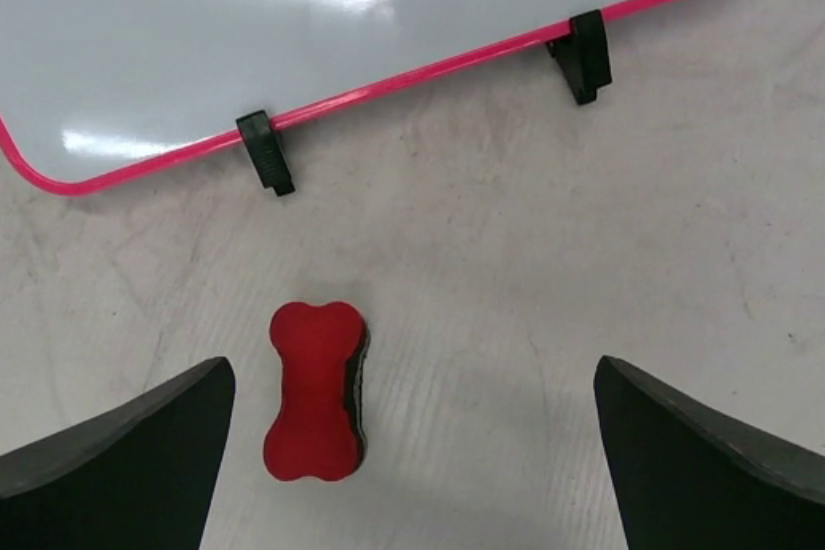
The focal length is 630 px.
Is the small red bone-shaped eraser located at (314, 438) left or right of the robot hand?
left
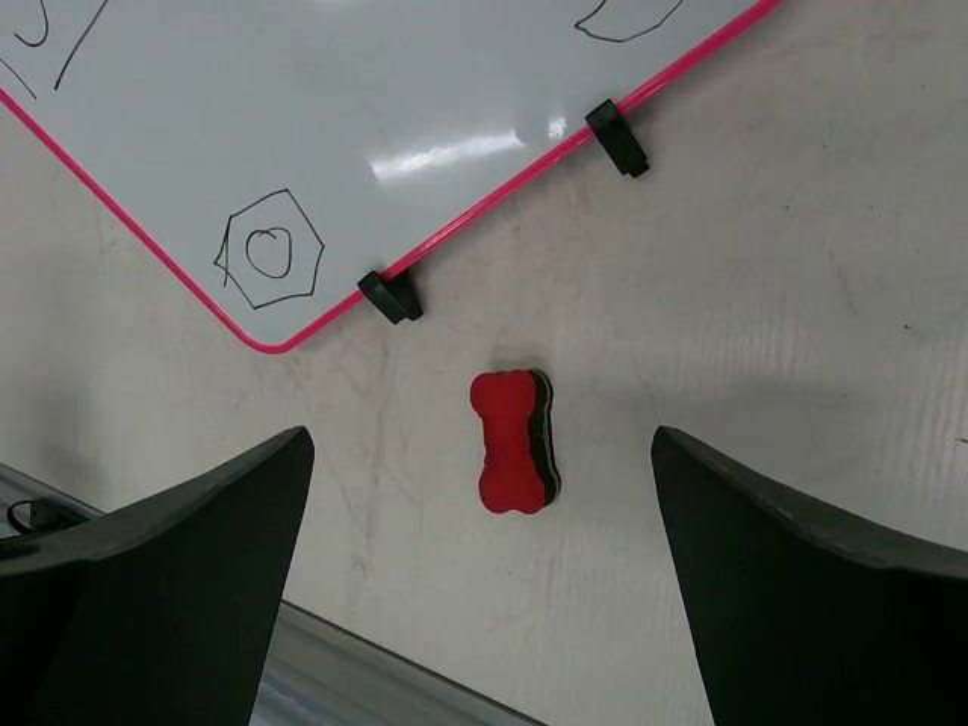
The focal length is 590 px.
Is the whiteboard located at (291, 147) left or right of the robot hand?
left
